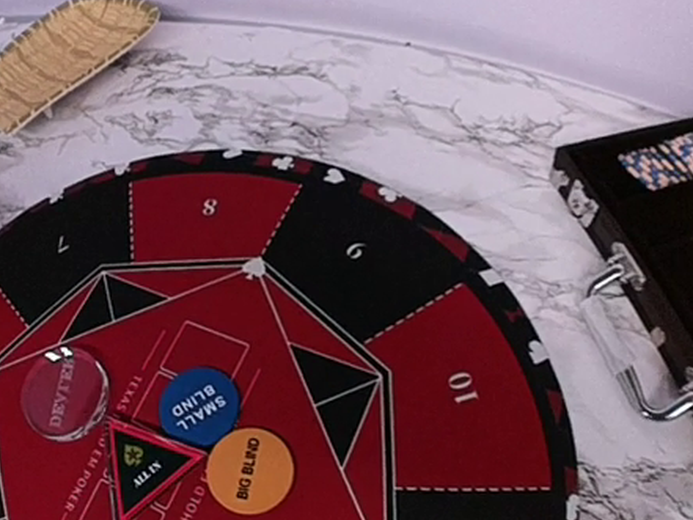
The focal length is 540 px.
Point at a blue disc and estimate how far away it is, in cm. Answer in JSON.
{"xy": [201, 401], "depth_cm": 30.8}
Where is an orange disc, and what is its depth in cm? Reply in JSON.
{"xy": [250, 465], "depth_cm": 28.7}
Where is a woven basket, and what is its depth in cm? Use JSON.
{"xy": [93, 29], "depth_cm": 51.7}
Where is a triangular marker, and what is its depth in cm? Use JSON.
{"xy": [148, 461], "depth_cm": 29.0}
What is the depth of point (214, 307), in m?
0.342
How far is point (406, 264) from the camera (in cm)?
34.8
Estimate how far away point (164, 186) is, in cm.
39.8
